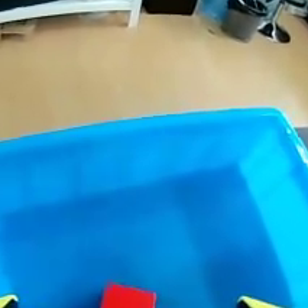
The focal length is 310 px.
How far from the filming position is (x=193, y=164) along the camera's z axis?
0.23 m

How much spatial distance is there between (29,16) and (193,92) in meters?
0.90

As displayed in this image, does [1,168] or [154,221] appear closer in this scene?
[1,168]

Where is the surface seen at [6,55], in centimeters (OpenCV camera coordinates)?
(-70.0, -50.0, 130.7)

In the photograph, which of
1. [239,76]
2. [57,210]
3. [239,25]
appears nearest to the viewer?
[57,210]

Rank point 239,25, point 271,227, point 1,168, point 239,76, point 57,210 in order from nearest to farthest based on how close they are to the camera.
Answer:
point 1,168
point 57,210
point 271,227
point 239,76
point 239,25

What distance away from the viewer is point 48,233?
0.636 ft

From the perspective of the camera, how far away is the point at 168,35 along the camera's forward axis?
1.63 meters

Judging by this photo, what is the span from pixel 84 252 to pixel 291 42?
230.6 centimetres

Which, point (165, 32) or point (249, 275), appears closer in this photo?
point (249, 275)

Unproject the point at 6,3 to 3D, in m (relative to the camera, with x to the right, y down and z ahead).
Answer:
(-0.702, -0.774, 1.255)

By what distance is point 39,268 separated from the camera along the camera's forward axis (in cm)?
18.1

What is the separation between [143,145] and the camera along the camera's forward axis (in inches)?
7.52

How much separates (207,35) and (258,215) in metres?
1.69

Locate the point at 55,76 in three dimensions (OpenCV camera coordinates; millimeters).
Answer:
(-429, -357, 1279)

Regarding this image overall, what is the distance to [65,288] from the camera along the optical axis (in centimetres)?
17.8

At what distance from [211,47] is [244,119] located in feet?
5.26

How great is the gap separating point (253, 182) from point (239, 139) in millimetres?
49

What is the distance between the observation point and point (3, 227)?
0.607ft

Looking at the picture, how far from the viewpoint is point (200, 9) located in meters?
1.86

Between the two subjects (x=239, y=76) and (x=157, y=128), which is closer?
(x=157, y=128)

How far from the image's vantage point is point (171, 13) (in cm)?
178.7

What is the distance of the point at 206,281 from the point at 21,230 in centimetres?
13.6
